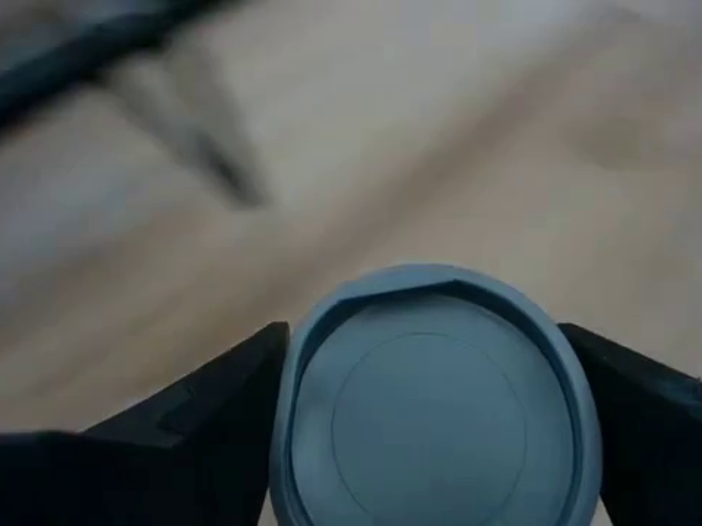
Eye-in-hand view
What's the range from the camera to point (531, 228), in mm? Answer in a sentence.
It's about 252 mm away.

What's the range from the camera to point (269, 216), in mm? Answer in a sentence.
It's about 277 mm away.

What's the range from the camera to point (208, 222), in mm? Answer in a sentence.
It's about 281 mm away.

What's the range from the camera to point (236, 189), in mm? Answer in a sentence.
It's about 292 mm away.

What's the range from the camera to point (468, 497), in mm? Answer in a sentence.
It's about 79 mm away.

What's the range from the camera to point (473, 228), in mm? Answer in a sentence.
It's about 256 mm away.

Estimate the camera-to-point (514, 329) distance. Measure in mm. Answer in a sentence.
It's roughly 91 mm from the lens.

